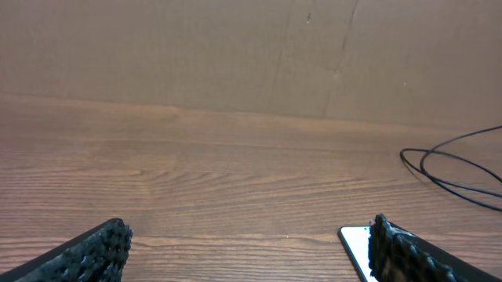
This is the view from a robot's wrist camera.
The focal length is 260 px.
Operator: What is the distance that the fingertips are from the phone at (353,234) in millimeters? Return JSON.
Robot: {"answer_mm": 273}
